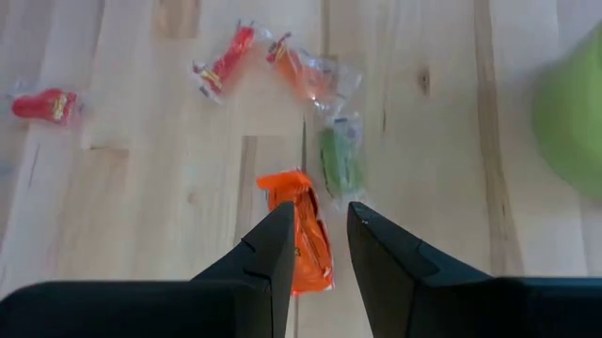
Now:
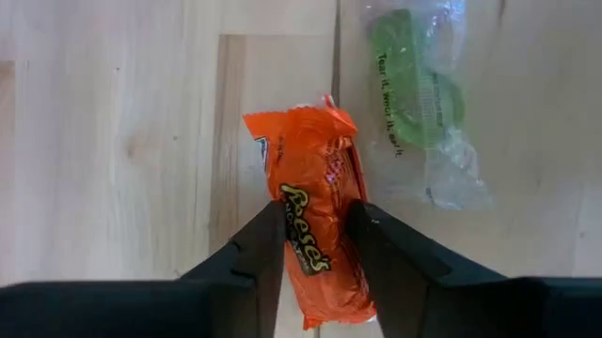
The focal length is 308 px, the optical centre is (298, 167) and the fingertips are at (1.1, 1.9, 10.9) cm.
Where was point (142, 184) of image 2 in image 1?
[196, 217]
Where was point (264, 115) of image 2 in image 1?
[267, 177]
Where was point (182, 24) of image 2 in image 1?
[224, 131]
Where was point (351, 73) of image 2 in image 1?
[308, 157]
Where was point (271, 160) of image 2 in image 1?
[271, 199]
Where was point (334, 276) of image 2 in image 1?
[305, 259]
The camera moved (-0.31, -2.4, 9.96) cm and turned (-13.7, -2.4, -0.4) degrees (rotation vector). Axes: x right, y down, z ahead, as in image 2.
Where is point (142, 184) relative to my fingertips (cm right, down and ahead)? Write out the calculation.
Match in image 1: (196, 217)
Lens distortion: small
Corrected for the turn = (196, 217) rotated by (13.7, 2.4, 0.4) degrees = (211, 142)
Shift in x = 211 - 142 = 69 px
Pixels from centre = 211 - 298 = -87 px
Depth = (focal length * move right - pixels from centre * move ahead) / shift = (308 * (-0.31) - (-87) * 9.96) / 69 = (-95.48 - (-866.52)) / 69 = 771.04 / 69 = 11.2 cm
Right of the camera = (x - centre x) * depth / focal length = (142 - 298) * 11.2 / 308 = -5.7 cm
Down from the camera = (y - centre y) * depth / focal length = (184 - 167) * 11.2 / 308 = 0.6 cm
Offset = (right, down, depth) - fingertips = (-5.7, 0.6, 11.2) - (1.1, 1.9, 10.9) = (-6.8, -1.3, 0.3) cm
Between the fingers? no
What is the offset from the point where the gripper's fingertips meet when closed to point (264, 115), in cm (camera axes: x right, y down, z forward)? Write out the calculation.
Match in image 1: (267, 177)
Lens distortion: small, but the parallax is too slight for a reliable depth
Estimated depth: about 9.8 cm
Right of the camera = (x - centre x) * depth / focal length = (264 - 298) * 9.8 / 308 = -1.1 cm
Down from the camera = (y - centre y) * depth / focal length = (115 - 167) * 9.8 / 308 = -1.7 cm
Offset = (right, down, depth) - fingertips = (-1.1, -1.7, 9.8) - (1.1, 1.9, 10.9) = (-2.2, -3.6, -1.1) cm
Between the fingers? no
